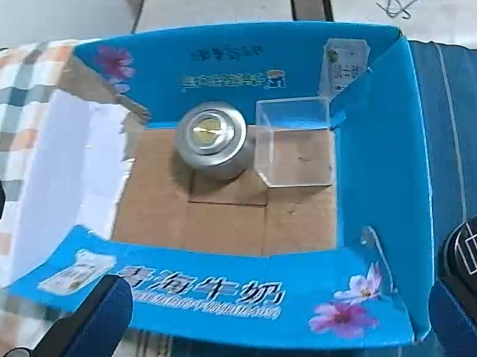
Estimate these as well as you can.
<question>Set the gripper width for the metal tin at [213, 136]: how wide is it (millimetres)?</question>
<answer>~67 millimetres</answer>
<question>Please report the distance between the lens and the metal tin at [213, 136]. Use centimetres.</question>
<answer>~33.4 centimetres</answer>
